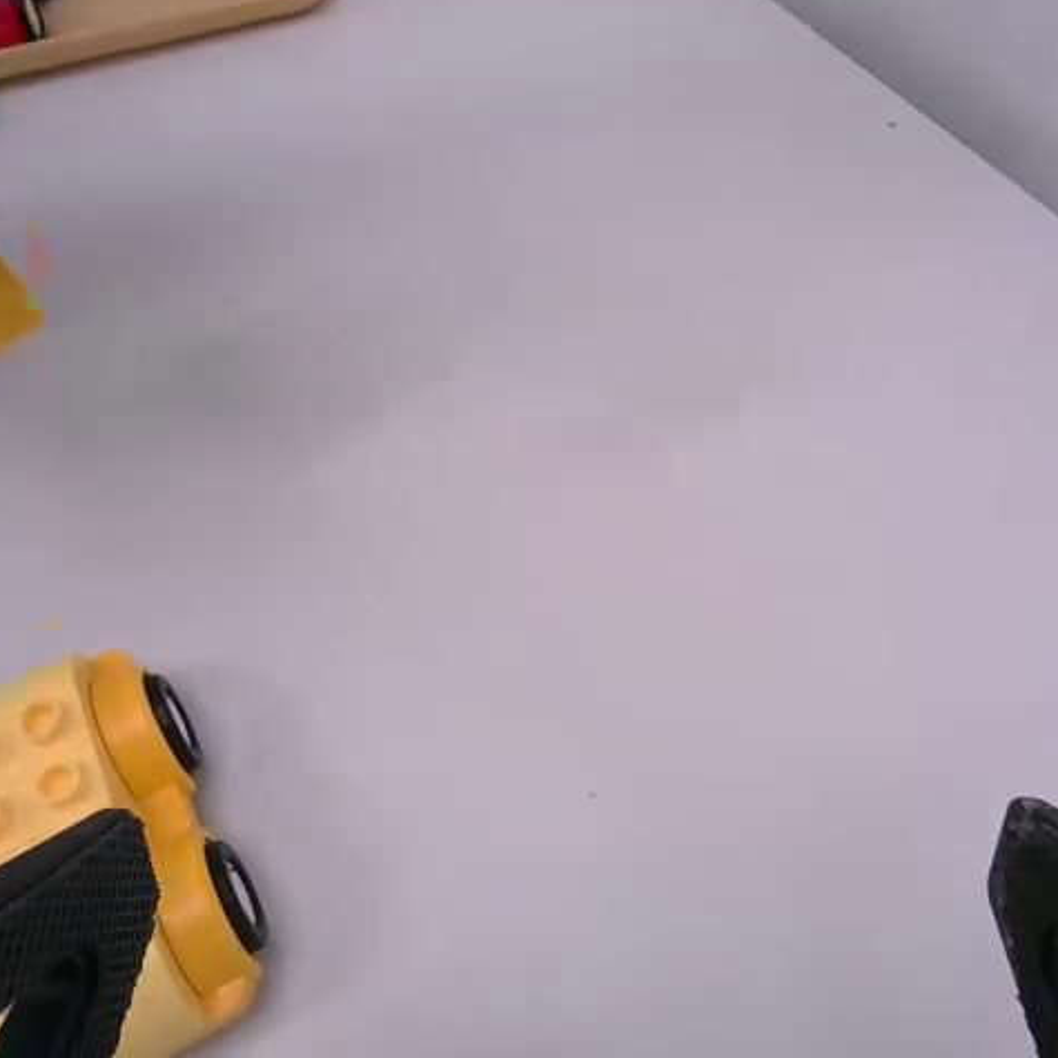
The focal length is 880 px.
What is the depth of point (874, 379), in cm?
31.5
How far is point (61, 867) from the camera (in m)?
0.079
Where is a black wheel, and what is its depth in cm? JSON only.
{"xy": [232, 880], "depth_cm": 19.6}
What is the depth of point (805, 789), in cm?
23.3
